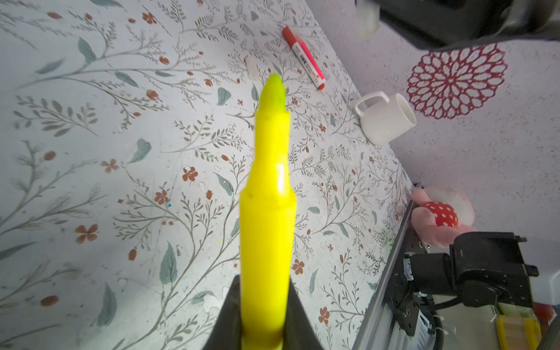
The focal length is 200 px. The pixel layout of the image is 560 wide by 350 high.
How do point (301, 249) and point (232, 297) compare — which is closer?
point (232, 297)

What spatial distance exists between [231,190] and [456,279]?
0.364 meters

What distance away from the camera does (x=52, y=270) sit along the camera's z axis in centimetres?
13.6

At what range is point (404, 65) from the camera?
1.700 feet

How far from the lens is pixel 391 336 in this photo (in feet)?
0.970

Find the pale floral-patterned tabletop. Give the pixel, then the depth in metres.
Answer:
(90, 152), 0.171 metres

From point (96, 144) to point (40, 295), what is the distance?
0.110m

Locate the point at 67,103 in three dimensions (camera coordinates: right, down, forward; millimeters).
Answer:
(-173, -57, 173)

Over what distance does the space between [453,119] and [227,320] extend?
2.198 ft

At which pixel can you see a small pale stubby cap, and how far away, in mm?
(251, 67), 331 mm

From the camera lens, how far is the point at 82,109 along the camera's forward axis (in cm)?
17.8

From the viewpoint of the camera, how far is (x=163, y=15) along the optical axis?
26.6 centimetres

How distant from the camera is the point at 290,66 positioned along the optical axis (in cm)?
40.2

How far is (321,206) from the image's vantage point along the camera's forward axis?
0.310 metres

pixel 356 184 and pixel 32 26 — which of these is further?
pixel 356 184

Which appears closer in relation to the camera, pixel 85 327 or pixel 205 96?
pixel 85 327

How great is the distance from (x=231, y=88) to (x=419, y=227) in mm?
473

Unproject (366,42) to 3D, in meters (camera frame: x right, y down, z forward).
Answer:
(0.294, -0.348, 0.557)

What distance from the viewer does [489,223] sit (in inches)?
19.97
